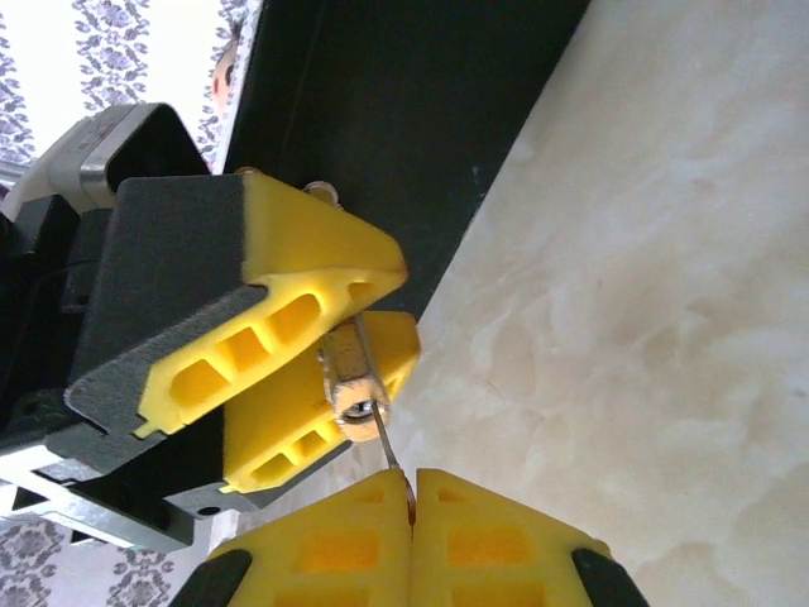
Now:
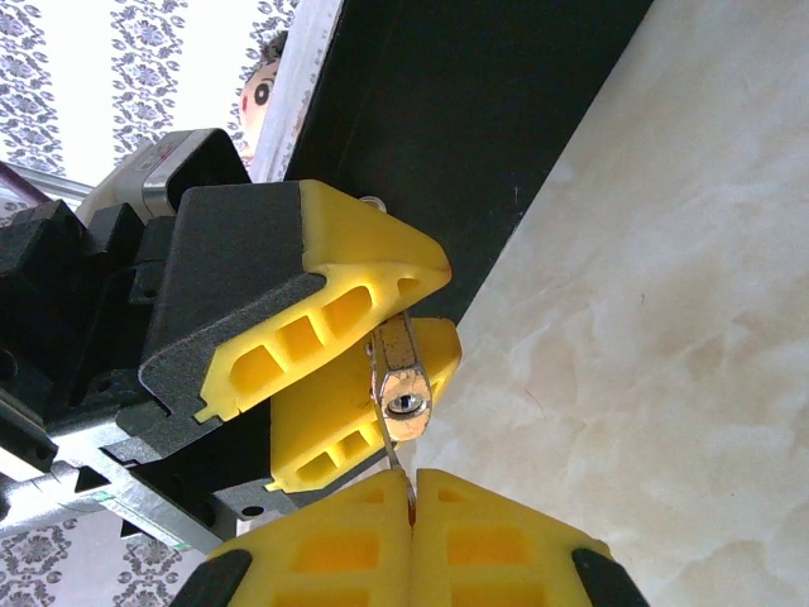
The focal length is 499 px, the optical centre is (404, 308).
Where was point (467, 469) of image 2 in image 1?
[433, 462]
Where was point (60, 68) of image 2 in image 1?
[22, 53]
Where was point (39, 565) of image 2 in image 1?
[33, 560]
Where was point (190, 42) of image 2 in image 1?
[156, 23]
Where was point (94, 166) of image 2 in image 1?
hidden
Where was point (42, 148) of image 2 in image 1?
[12, 138]
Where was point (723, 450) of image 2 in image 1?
[677, 446]
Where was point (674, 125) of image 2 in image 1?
[631, 97]
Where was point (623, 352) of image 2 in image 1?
[580, 341]
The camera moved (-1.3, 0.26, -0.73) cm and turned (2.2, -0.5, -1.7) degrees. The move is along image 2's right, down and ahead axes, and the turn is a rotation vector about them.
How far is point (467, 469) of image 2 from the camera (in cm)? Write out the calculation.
In image 1: (433, 462)
Lens distortion: small
With the camera's turn undone = (433, 462) rotated by (-2.2, 0.5, 1.7) degrees = (433, 484)
Disparity in x = 433 - 467 = -34 px
Pixels from centre = 433 - 404 = 29 px
Depth = (focal length × move right - pixels from centre × move ahead) / disparity = (499 × (-1.3) - 29 × (-0.73)) / (-34) = (-648.7 - (-21.17)) / (-34) = -627.53 / (-34) = 18.5 cm
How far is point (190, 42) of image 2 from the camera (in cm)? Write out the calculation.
In image 1: (156, 23)
Lens distortion: small
With the camera's turn undone = (156, 23) rotated by (-2.2, 0.5, 1.7) degrees = (175, 42)
Disparity in x = 175 - 190 = -15 px
Pixels from centre = 175 - 404 = -229 px
Depth = (focal length × move right - pixels from centre × move ahead) / disparity = (499 × (-1.3) - (-229) × (-0.73)) / (-15) = (-648.7 - 167.17) / (-15) = -815.87 / (-15) = 54.4 cm
